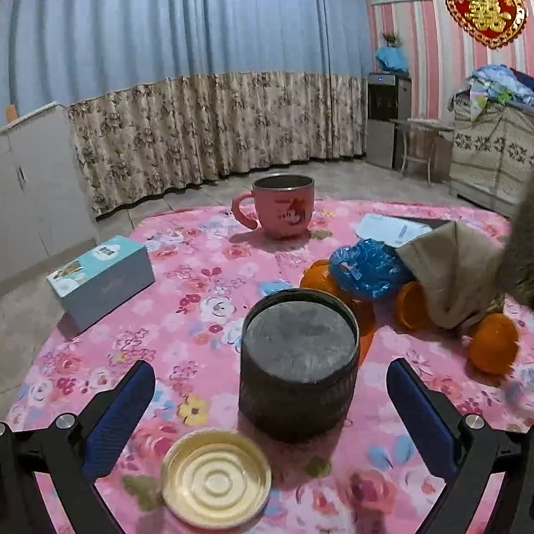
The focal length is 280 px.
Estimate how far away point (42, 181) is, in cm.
109.6
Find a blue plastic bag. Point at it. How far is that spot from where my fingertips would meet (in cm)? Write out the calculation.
Where the fingertips would meet: pixel (268, 357), depth ≈ 13.1 cm
Blue plastic bag: pixel (369, 270), depth ≈ 21.2 cm
Ahead = object depth - fingertip depth = 21.2 - 13.1 = 8.1 cm
Right of the fingertips ≈ 7.9 cm
Down from the fingertips ≈ -4.5 cm
Distance = sqrt(ahead^2 + right^2 + down^2) = sqrt(8.1^2 + 7.9^2 + (-4.5)^2) = 12.2 cm
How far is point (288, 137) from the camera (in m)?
2.423
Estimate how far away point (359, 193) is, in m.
1.898
